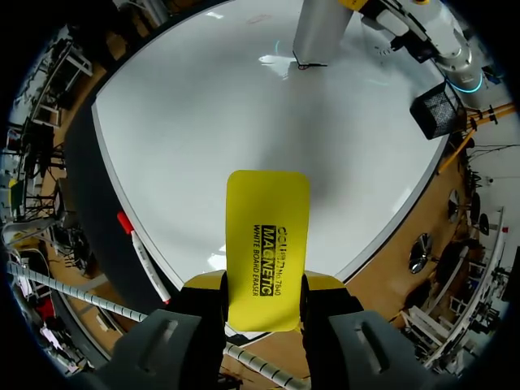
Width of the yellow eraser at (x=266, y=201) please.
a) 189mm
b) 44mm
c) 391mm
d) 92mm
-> b)
